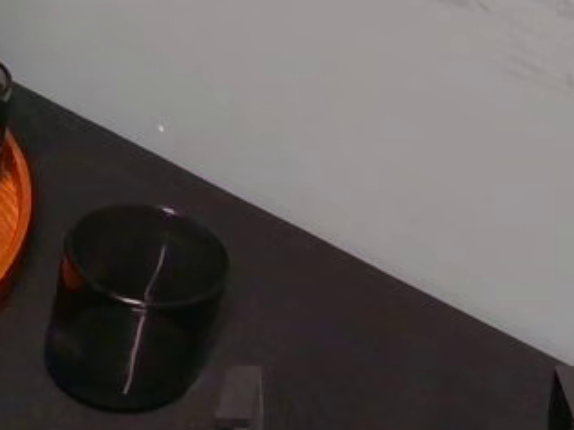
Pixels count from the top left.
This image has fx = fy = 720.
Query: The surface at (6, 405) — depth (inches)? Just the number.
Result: 12
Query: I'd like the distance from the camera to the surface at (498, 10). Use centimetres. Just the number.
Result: 36
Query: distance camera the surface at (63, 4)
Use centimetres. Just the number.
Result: 48
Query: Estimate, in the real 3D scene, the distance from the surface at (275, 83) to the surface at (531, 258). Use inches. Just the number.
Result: 7
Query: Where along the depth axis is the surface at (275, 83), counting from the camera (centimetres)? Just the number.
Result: 43
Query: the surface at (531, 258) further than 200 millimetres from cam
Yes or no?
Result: Yes.
